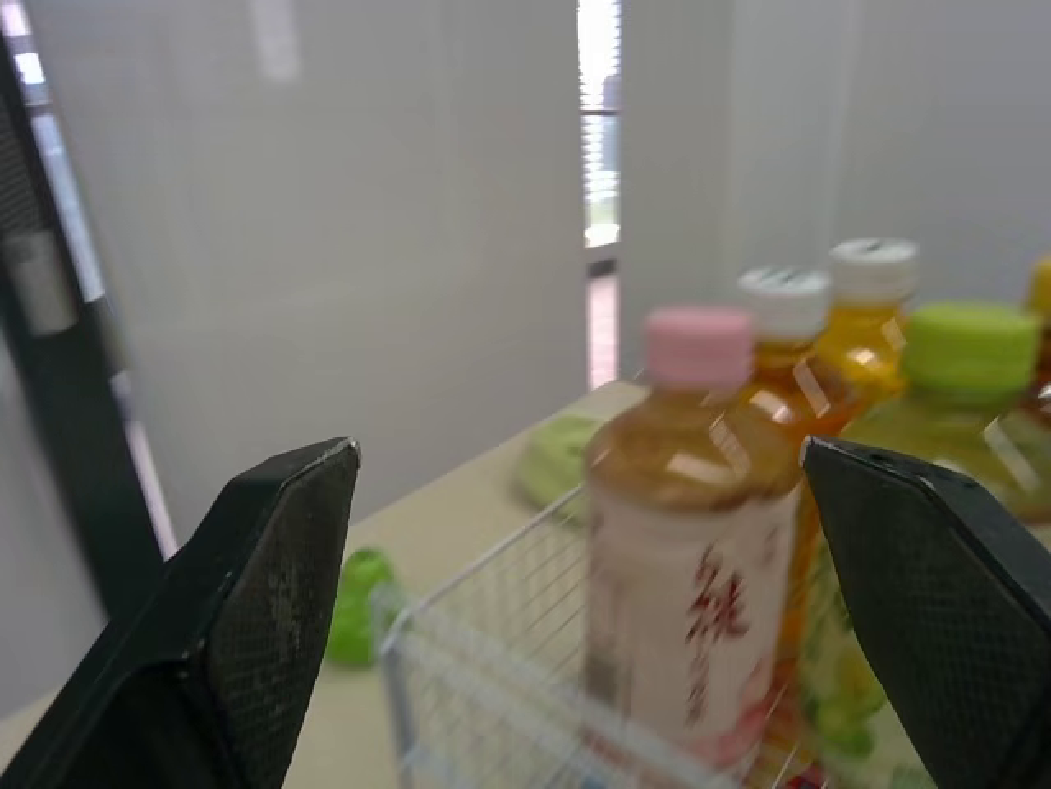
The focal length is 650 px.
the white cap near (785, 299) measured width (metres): 0.028
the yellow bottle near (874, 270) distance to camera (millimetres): 237
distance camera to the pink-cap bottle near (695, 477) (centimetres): 18.9
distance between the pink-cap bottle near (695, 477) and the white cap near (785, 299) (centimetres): 6.7
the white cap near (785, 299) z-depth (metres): 0.208
